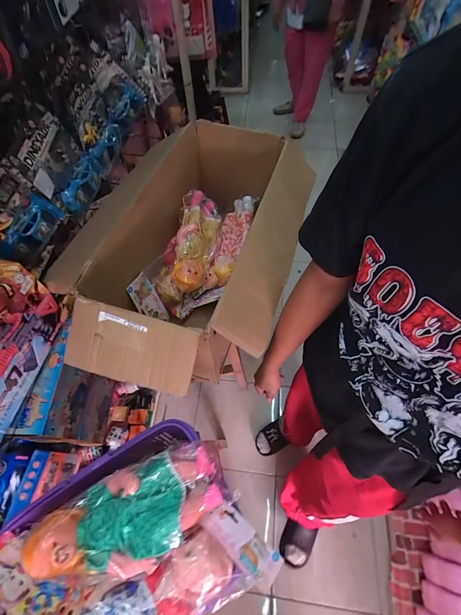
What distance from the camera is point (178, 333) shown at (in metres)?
0.526

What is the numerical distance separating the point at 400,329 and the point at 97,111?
36.91 inches

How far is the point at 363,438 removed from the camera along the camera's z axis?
1.528 feet

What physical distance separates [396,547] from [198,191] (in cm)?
143.1

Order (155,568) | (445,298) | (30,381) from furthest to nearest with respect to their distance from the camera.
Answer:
(30,381), (155,568), (445,298)

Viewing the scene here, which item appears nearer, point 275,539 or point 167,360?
point 167,360

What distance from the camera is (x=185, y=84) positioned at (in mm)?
1485

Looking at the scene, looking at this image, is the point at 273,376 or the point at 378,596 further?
the point at 378,596

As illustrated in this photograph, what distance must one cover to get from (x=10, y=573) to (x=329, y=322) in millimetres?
662

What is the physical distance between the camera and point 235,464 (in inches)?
51.73

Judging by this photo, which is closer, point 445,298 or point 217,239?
point 445,298

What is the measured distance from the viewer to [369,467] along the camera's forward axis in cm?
50.7

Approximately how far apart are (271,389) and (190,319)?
335 mm

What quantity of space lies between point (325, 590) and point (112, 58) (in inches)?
75.56

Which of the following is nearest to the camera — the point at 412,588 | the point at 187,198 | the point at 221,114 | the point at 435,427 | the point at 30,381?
the point at 435,427

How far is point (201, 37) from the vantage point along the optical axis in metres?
1.414

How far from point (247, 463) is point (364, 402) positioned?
1080mm

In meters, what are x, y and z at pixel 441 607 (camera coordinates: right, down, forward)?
(0.654, 0.927, 0.910)

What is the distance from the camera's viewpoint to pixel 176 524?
0.449 metres

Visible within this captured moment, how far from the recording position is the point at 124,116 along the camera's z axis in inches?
36.43

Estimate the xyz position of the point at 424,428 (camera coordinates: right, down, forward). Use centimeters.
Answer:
(22.6, 14.1, 34.2)

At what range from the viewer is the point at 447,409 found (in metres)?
0.295

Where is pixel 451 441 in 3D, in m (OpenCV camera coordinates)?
(0.241, 0.146, 0.320)
